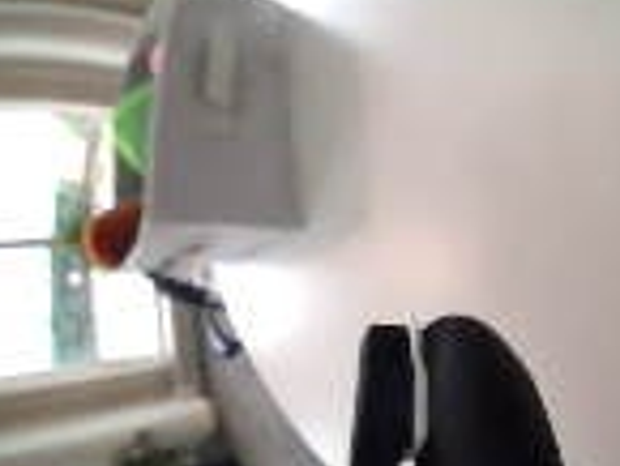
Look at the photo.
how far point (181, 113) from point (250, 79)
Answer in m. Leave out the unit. 0.093
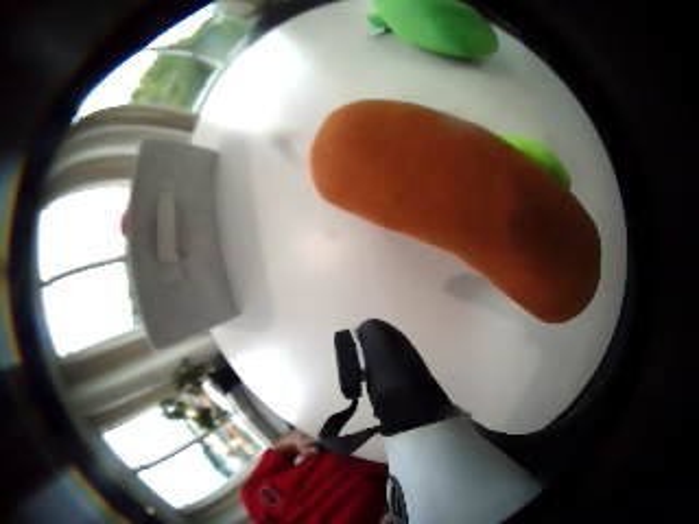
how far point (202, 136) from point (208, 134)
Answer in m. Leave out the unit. 0.044
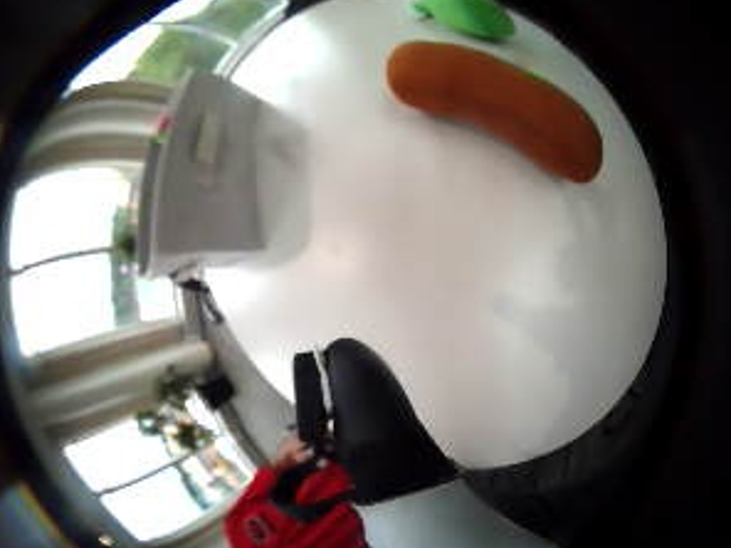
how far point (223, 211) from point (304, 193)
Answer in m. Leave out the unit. 0.109
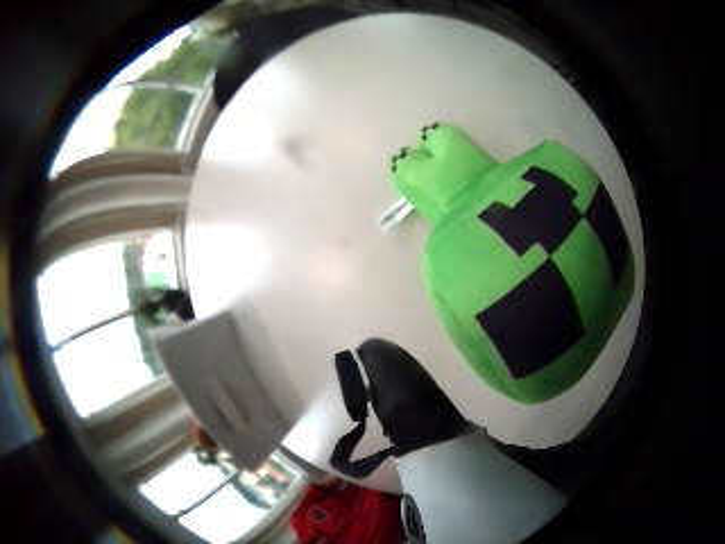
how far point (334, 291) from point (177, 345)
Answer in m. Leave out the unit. 0.260
